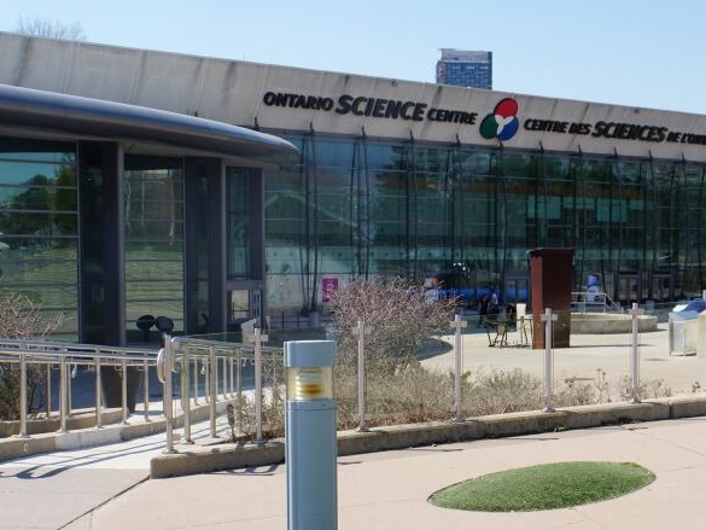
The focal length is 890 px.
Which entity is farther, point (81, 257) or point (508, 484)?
point (81, 257)

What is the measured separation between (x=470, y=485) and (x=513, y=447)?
6.48 ft

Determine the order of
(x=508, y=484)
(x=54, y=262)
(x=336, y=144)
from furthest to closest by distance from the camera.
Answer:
(x=336, y=144)
(x=54, y=262)
(x=508, y=484)

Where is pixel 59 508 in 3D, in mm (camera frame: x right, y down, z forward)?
(-2376, 1979, 7376)

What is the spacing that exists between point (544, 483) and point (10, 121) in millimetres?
17636

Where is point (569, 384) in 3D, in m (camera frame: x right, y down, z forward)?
(2.99, 1.65, 12.23)

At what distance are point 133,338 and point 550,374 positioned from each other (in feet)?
65.9

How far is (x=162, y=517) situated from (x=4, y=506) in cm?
134

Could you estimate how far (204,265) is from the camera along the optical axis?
98.1 ft

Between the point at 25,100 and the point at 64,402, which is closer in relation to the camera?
the point at 64,402

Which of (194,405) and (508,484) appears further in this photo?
(194,405)

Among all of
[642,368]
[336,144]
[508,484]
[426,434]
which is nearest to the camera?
[508,484]

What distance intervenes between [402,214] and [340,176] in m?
3.83

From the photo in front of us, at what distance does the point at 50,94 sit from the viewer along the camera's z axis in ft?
71.4

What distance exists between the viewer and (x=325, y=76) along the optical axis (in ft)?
123

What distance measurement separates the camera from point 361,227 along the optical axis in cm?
4150

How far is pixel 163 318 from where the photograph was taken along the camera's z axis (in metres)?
29.1

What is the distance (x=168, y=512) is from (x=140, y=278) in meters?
22.9

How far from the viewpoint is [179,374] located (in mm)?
10243

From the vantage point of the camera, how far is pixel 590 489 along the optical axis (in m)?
7.34

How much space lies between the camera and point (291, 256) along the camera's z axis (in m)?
39.7

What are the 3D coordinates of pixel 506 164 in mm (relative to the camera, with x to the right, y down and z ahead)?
(7800, -5099, 45138)

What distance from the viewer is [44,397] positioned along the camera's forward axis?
42.8 ft
